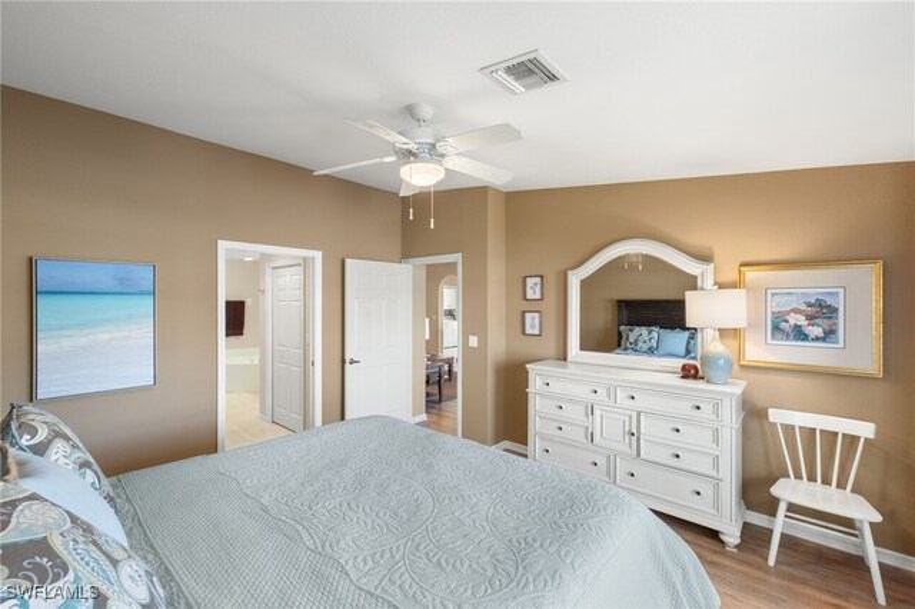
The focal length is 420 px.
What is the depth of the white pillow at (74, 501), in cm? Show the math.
Edge pixels: (13, 452), (128, 548)
Real size ~ 37.5 cm
Size in pixels = sqrt((128 - 13)**2 + (548 - 452)**2) = 150 px
Distance = focal length * real size / size in pixels = 420 * 37.5 / 150 = 105.0 cm
